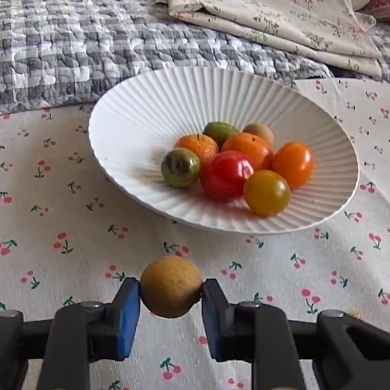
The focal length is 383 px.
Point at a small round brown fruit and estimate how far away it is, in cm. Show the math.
Position in the image: (171, 286)
Endpoints: (148, 308), (192, 263)
Size in the image = √((192 − 148)² + (308 − 263)²) = 63 px
Physical size ≈ 2.5 cm
Distance from the camera = focal length × physical size / size in the image = 383 × 2.5 / 63 = 15.2 cm
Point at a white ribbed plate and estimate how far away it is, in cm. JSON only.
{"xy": [136, 120], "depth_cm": 31.1}
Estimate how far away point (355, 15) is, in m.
0.54
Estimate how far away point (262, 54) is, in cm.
42.8
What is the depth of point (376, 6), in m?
0.55
